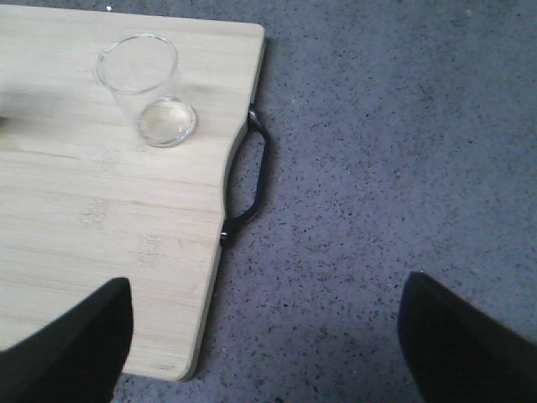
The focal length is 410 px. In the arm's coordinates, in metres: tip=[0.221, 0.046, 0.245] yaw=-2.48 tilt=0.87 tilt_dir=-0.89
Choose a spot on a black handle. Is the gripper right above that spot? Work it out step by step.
Black handle: at (232, 224)
Where the gripper would land: (280, 365)
Error right in the image: about -0.028 m
Error up in the image: about 0.084 m
Image right, in the arm's axes = (cos(yaw), sin(yaw)) = (cos(-2.48), sin(-2.48)) = (-0.789, -0.614)
Image up, in the arm's axes = (-sin(yaw), cos(yaw)) = (0.614, -0.789)
Move = error right * image right + error up * image up = -0.028 * (-0.789, -0.614) + 0.084 * (0.614, -0.789) = (0.074, -0.049) m
Target = tip + move = (0.221, 0.046) + (0.074, -0.049) = (0.295, -0.003) m
Length of the move = sqrt(0.074^2 + (-0.049)^2) = 0.089 m
Lined up (within 0.02 m)? 0.089 >= 0.02, so no
